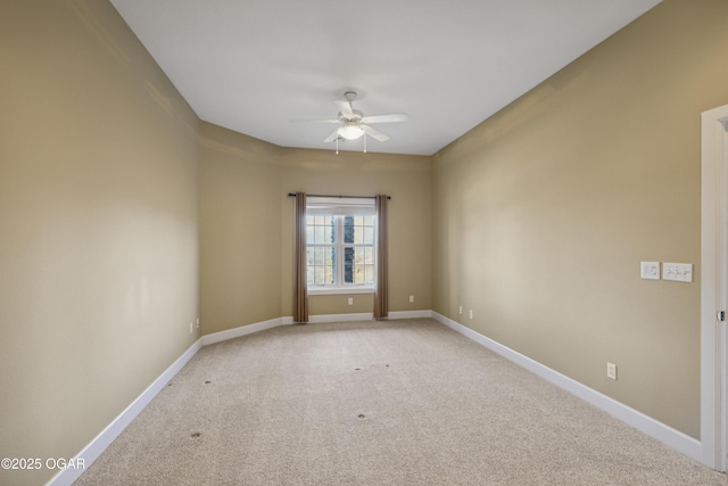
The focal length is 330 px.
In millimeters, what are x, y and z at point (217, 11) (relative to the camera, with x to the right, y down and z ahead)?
(-1035, -1634, 2309)

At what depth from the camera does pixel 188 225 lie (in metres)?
3.90

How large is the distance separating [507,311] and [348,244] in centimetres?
297

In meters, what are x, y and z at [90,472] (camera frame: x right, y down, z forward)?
(-1.64, 1.38, 1.96)

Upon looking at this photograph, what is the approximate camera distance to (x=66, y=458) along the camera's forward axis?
6.04ft

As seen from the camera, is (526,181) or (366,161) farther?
(366,161)

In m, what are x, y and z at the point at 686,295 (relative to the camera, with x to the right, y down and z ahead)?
(2.10, 0.34, 2.12)

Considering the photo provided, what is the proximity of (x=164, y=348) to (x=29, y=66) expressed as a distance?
2.49 meters

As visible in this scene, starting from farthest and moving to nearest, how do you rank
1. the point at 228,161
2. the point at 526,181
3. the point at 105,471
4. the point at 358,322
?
the point at 358,322
the point at 228,161
the point at 526,181
the point at 105,471

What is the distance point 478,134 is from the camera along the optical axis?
14.9 ft

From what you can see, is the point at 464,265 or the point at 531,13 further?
the point at 464,265

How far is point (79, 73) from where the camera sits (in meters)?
1.97

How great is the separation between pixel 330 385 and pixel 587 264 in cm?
260

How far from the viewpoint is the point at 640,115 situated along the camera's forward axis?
2.38m

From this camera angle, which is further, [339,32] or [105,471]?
[339,32]

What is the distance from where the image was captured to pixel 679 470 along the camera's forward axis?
1.96 metres

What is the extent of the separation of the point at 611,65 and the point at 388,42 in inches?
70.3

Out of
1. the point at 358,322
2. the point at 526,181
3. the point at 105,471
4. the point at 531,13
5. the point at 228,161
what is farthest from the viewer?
the point at 358,322

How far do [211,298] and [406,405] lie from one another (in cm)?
305

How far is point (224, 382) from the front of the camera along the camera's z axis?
322 centimetres

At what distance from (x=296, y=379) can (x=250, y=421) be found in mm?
822

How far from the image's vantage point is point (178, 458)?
209 cm

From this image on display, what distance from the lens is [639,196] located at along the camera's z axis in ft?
7.89
